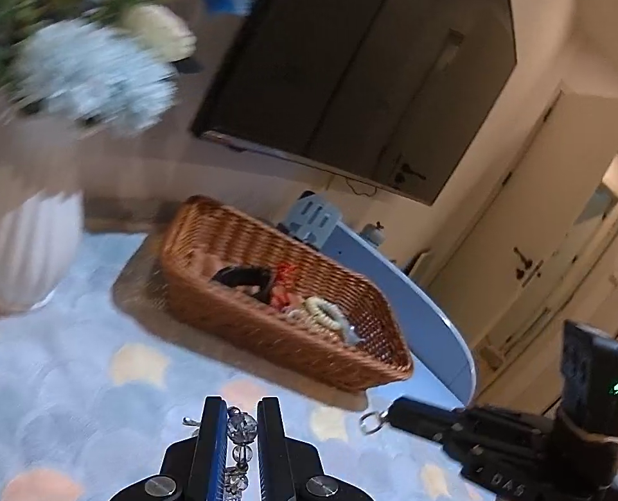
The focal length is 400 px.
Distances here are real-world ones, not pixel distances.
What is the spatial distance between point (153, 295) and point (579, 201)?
195.1 cm

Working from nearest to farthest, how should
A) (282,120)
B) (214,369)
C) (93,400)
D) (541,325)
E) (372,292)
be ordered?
(93,400)
(214,369)
(282,120)
(372,292)
(541,325)

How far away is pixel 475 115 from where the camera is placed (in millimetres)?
949

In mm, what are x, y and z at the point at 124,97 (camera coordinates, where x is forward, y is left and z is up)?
(204, 104, 94)

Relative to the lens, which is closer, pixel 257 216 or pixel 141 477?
pixel 141 477

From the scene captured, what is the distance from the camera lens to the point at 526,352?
7.694 feet

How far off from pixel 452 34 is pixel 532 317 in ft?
11.195

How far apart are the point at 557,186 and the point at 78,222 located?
2.169 m

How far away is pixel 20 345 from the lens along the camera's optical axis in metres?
0.231

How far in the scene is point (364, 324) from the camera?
51.9 centimetres

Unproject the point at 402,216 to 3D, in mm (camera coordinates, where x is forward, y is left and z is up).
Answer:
(1408, -339, 127)

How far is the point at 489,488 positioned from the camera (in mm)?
170

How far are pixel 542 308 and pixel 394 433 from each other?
348.9 centimetres

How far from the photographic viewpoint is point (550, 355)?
215.7 cm

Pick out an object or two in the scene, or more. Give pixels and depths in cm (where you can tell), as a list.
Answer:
- white ribbed vase (26,246): 22.0 cm
- dark TV (369,60): 45.5 cm
- wicker basket (286,346): 37.4 cm
- ring (370,423)

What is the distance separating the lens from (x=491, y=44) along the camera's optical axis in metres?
0.737

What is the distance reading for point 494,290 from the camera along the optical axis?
1.903 metres

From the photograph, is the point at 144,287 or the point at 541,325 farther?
the point at 541,325
